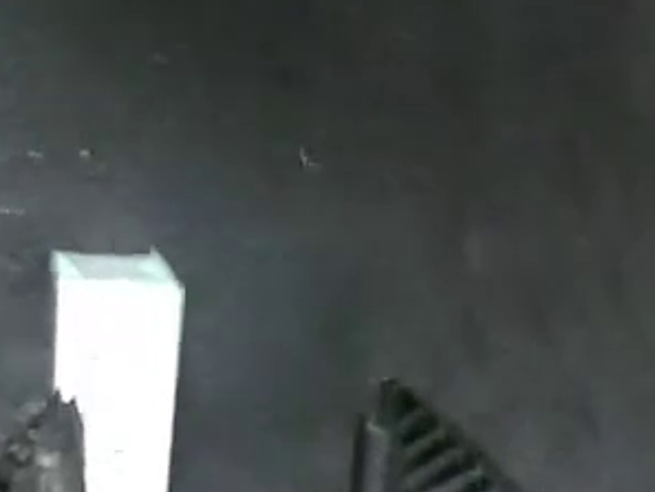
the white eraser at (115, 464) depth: 5.0 in.
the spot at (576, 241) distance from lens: 6.4 in.
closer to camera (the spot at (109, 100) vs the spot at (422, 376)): The spot at (109, 100).
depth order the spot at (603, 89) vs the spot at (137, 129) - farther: The spot at (603, 89).
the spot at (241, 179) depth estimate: 5.7 in.
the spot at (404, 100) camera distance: 5.8 in.
